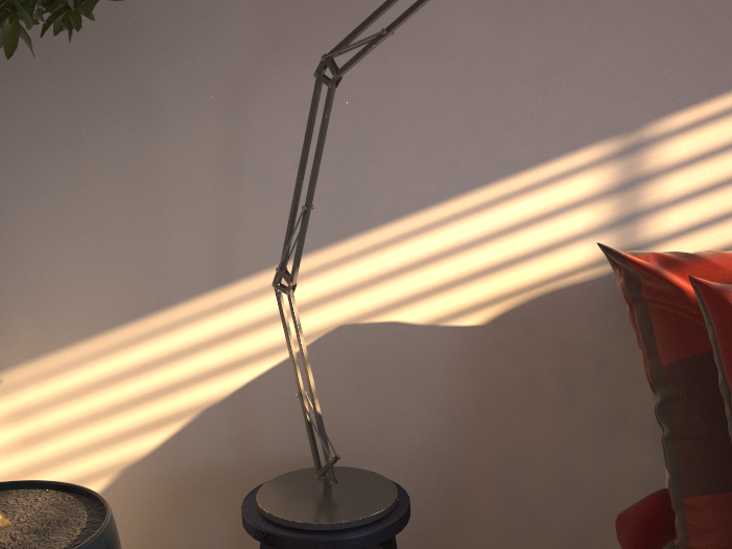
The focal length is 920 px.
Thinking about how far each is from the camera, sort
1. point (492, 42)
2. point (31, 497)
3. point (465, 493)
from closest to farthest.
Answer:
point (31, 497)
point (492, 42)
point (465, 493)

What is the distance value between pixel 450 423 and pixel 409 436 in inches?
3.8

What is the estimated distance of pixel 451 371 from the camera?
2.01 meters

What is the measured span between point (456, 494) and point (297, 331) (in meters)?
0.58

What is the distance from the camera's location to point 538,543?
2.06 metres

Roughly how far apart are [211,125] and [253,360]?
1.69 ft

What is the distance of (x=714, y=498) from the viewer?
151 cm

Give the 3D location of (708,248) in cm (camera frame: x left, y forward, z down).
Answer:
(-71, 191, -5)

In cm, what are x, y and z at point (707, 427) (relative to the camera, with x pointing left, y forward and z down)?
(-58, 155, 26)

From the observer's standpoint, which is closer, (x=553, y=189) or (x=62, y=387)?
(x=553, y=189)

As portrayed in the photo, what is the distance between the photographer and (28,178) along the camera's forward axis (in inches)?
80.4

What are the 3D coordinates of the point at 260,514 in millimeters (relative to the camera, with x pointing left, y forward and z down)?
(202, 1746, 459)

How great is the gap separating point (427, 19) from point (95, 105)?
718 mm

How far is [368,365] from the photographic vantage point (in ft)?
6.66

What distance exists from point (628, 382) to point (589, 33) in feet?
2.38

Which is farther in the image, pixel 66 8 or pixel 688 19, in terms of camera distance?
pixel 688 19

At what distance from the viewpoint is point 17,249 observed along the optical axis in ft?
6.80

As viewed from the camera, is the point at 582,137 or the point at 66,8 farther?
the point at 582,137

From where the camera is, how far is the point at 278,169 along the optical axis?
6.49ft

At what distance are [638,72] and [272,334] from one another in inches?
36.9

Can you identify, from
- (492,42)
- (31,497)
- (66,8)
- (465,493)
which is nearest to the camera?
(66,8)

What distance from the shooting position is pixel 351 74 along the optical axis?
193 centimetres

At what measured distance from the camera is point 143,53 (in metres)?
1.97
